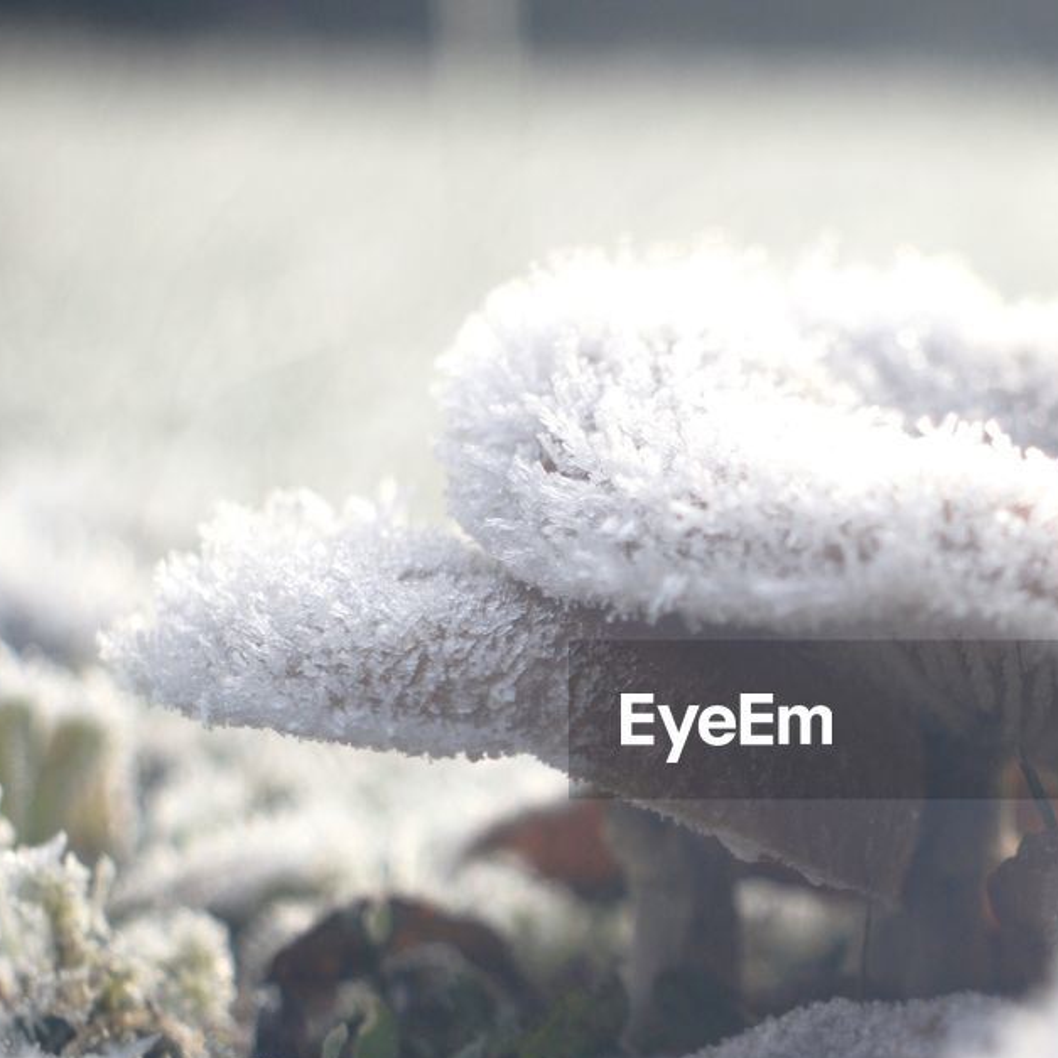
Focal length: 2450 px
[request] Distance between the mushroom stem located at (944,881) and the spot at pixel (490,621) please
[centimeters] Return JSON.
[reply] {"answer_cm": 3.1}
[request] Compute the depth of the spot at pixel (675,669) in camera coordinates. [centimeters] Return JSON.
[reply] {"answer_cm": 12.7}
[request] please estimate depth for the mushroom stem located at (944,881)
[centimeters] Return JSON.
[reply] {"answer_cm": 14.0}
